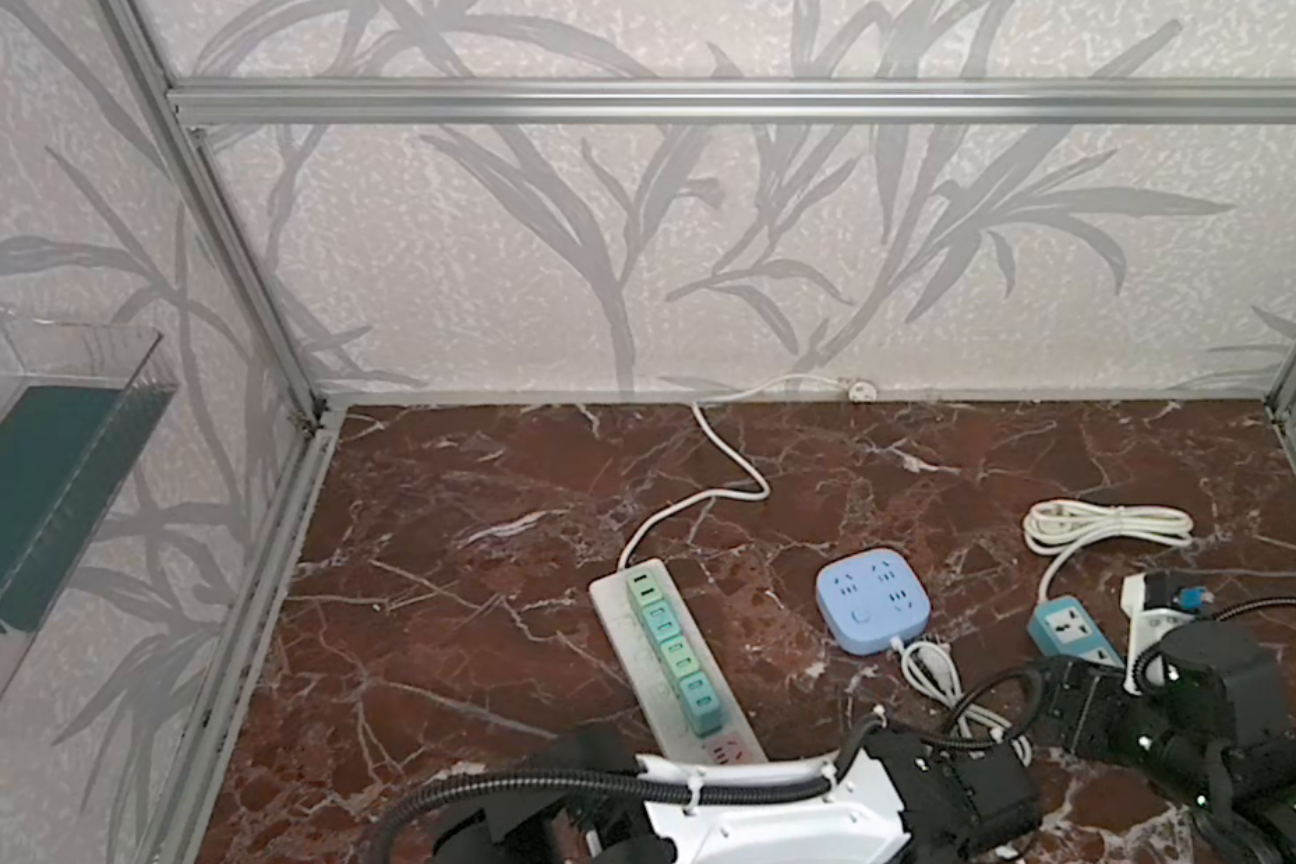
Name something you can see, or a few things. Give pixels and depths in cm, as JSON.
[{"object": "coiled white teal-strip cable", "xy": [1056, 526], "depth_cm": 109.9}, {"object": "white power strip cable", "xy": [712, 498], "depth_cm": 114.6}]
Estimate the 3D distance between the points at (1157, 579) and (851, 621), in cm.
33.5
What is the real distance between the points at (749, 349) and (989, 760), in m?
0.671
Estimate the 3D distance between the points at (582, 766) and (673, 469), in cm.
70.2
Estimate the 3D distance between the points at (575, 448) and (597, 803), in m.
0.726
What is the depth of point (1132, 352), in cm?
125.9
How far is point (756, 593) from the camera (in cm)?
107.3
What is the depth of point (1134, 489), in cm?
117.0
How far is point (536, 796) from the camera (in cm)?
50.5
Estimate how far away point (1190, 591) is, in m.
0.735
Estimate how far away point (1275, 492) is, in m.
1.167
